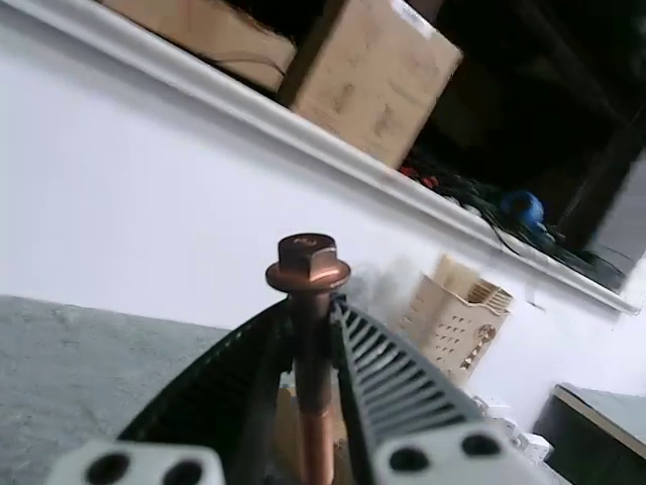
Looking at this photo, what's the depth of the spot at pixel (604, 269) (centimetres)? 105.8 cm
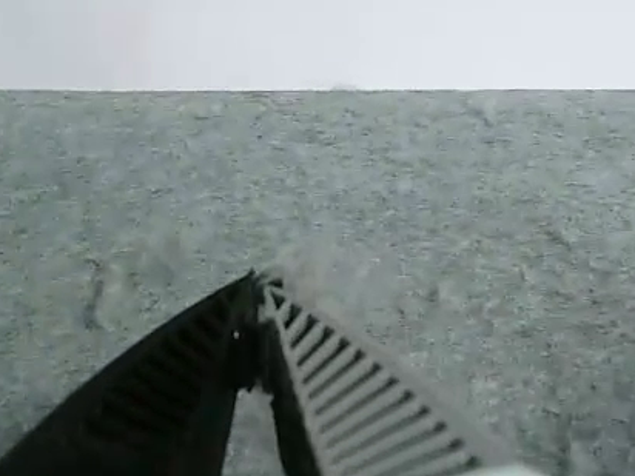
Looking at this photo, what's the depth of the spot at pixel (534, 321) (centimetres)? 29.3 cm
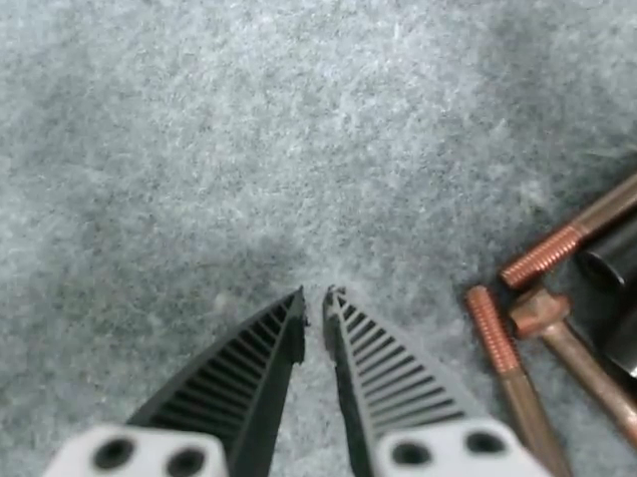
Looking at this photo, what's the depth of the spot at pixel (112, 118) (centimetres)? 17.6 cm
